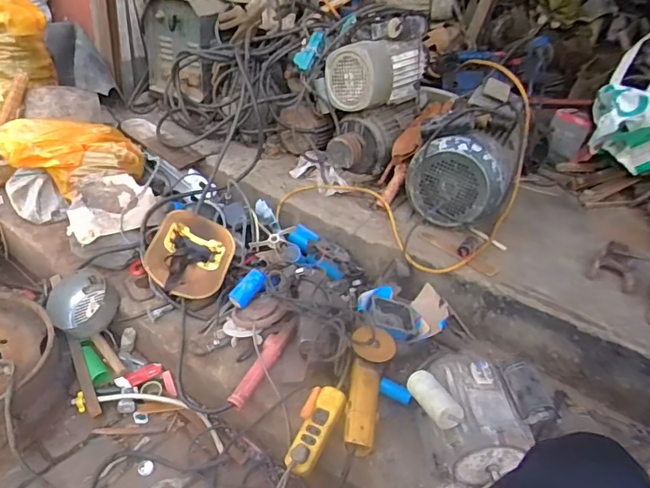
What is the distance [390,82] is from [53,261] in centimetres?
112.1

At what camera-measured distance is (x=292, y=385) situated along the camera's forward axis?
3.654ft

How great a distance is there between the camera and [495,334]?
1.29 metres

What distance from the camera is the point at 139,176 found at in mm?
1584

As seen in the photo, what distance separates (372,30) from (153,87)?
0.89m

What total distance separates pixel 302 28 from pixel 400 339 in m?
1.10

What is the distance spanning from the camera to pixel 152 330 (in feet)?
4.03

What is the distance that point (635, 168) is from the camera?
169.0 centimetres

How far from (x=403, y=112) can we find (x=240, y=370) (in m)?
0.99

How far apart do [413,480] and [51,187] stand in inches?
54.43

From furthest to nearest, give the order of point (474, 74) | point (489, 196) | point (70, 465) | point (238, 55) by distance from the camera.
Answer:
point (474, 74)
point (238, 55)
point (489, 196)
point (70, 465)

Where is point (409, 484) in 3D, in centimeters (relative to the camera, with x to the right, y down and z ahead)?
(16.9, 48.8, 99.0)

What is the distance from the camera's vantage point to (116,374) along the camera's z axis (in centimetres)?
119.9

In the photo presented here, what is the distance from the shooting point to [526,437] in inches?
35.55

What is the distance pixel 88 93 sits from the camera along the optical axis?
164.4cm

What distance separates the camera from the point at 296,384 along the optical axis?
3.648ft

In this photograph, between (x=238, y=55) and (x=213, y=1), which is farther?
(x=213, y=1)

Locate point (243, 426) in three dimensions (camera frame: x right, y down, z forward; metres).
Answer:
(-0.196, 0.440, 1.138)

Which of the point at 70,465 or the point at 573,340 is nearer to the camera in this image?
the point at 70,465

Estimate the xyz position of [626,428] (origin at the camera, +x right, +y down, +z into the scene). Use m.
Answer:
(0.658, 0.410, 1.142)

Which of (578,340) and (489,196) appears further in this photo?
(489,196)

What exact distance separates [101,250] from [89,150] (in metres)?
0.37

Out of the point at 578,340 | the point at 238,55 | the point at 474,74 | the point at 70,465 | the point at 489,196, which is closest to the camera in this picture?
the point at 70,465
